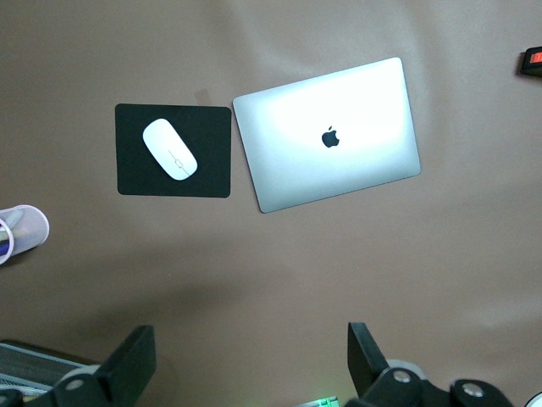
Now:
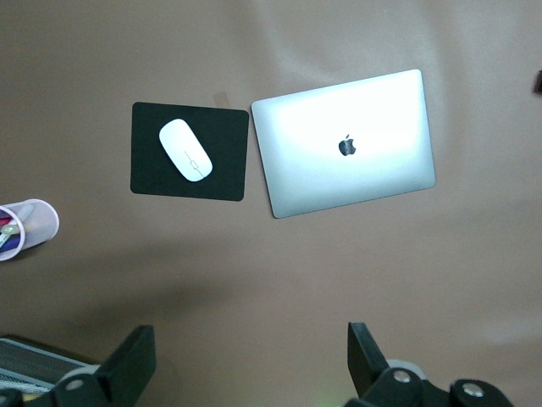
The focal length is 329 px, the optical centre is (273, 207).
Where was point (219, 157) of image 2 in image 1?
[204, 154]
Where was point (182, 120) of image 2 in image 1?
[165, 120]
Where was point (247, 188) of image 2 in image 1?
[233, 184]
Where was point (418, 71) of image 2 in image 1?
[398, 59]
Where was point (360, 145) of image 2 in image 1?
[343, 136]
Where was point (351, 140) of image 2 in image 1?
[333, 131]
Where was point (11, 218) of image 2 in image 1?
[0, 225]
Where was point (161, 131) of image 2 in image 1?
[144, 131]
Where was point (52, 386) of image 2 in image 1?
[52, 387]
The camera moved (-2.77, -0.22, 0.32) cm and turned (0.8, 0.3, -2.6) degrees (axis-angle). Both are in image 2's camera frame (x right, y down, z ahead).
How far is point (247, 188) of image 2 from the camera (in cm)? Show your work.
Match in image 1: (233, 184)
Lens distortion: small
Without the rotation = (233, 184) rotated by (-0.8, -0.3, 2.6) degrees = (232, 187)
Disparity in x = 232 - 247 = -15 px
Pixels from centre = 232 - 273 = -41 px
Depth = (focal length * move right - pixels from centre * move ahead) / disparity = (329 * (-2.77) - (-41) * 0.32) / (-15) = (-911.33 - (-13.12)) / (-15) = -898.21 / (-15) = 59.9 cm
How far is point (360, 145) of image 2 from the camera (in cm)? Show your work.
Match in image 1: (343, 136)
Lens distortion: small
Without the rotation = (343, 136) rotated by (-0.8, -0.3, 2.6) degrees = (344, 144)
Disparity in x = 344 - 360 = -16 px
Pixels from centre = 344 - 273 = 71 px
Depth = (focal length * move right - pixels from centre * move ahead) / disparity = (329 * (-2.77) - 71 * 0.32) / (-16) = (-911.33 - 22.72) / (-16) = -934.05 / (-16) = 58.4 cm
